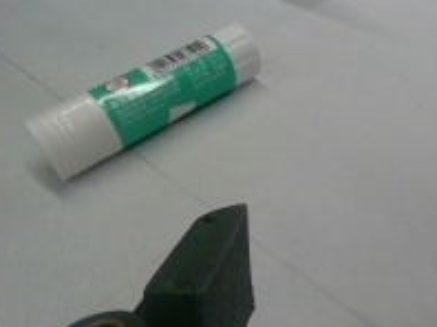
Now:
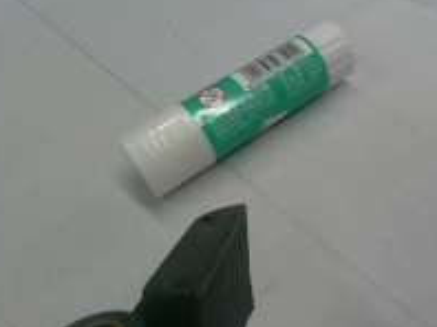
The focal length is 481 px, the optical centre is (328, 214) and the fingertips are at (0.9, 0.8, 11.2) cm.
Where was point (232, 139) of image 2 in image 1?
[138, 125]
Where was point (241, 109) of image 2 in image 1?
[146, 96]
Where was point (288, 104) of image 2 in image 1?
[194, 95]
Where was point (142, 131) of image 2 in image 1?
[47, 115]
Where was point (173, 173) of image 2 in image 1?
[78, 157]
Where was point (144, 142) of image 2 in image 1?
[49, 125]
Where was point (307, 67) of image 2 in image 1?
[212, 61]
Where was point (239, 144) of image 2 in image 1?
[147, 134]
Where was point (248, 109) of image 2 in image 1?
[152, 96]
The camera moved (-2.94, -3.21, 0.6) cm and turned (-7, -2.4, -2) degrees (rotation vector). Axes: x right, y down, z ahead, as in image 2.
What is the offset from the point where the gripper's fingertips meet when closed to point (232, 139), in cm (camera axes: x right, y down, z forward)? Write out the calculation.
Same point in image 1: (138, 125)
Lens distortion: small
Without the rotation = (138, 125) rotated by (7, 2.4, 2) degrees = (160, 58)
Shift in y = 58 - 139 = -81 px
Pixels from centre = 58 - 214 = -156 px
Depth = (focal length × move down - pixels from centre × move ahead) / shift = (481 × (-3.21) - (-156) × 0.6) / (-81) = (-1544.01 - (-93.6)) / (-81) = -1450.41 / (-81) = 17.9 cm
Right of the camera = (x - centre x) × depth / focal length = (232 - 328) × 17.9 / 481 = -3.6 cm
Down from the camera = (y - centre y) × depth / focal length = (139 - 214) × 17.9 / 481 = -2.8 cm
Offset = (right, down, depth) - fingertips = (-3.6, -2.8, 17.9) - (0.9, 0.8, 11.2) = (-4.5, -3.6, 6.7) cm
If I closed now, would that point be between the fingertips? no
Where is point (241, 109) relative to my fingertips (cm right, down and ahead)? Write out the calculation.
Same point in image 1: (146, 96)
Lens distortion: small
Without the rotation = (146, 96) rotated by (7, 2.4, 2) degrees = (167, 28)
Shift in y = 28 - 109 = -81 px
Pixels from centre = 28 - 214 = -186 px
Depth = (focal length × move down - pixels from centre × move ahead) / shift = (481 × (-3.21) - (-186) × 0.6) / (-81) = (-1544.01 - (-111.6)) / (-81) = -1432.41 / (-81) = 17.7 cm
Right of the camera = (x - centre x) × depth / focal length = (241 - 328) × 17.7 / 481 = -3.2 cm
Down from the camera = (y - centre y) × depth / focal length = (109 - 214) × 17.7 / 481 = -3.9 cm
Offset = (right, down, depth) - fingertips = (-3.2, -3.9, 17.7) - (0.9, 0.8, 11.2) = (-4.1, -4.7, 6.5) cm
If I closed now, would that point be between the fingertips? no
